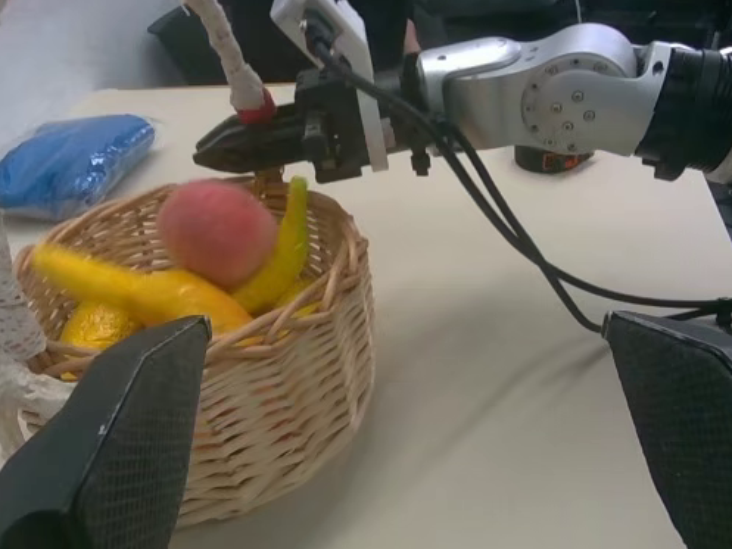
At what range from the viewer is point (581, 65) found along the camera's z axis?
28.3 cm

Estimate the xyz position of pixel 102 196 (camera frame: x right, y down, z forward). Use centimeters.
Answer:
(-26.2, -7.8, 56.6)

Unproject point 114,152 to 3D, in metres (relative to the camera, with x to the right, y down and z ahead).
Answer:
(-0.261, -0.127, 0.591)

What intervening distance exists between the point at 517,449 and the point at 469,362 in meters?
0.067

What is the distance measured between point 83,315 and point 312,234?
130 mm

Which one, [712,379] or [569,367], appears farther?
[569,367]

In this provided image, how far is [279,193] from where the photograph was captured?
1.135 feet

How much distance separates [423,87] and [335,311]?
135mm

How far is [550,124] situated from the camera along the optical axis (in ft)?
0.994

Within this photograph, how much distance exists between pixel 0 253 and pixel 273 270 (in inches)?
5.86

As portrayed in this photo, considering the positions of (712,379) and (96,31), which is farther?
(96,31)

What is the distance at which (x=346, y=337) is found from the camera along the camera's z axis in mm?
263

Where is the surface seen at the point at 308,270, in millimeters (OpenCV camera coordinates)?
(-34, -3, 342)

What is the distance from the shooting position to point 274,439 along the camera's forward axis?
0.257 meters

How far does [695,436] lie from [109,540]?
74 mm

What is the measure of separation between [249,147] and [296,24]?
7.5cm

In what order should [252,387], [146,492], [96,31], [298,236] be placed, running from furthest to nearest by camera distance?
[96,31] → [298,236] → [252,387] → [146,492]

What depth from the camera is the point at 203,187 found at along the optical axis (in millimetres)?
307

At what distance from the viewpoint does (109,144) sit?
594mm

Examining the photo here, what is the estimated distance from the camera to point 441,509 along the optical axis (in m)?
0.283

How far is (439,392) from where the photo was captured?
0.343m

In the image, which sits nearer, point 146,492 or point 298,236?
point 146,492

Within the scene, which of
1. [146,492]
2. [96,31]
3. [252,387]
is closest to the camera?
[146,492]
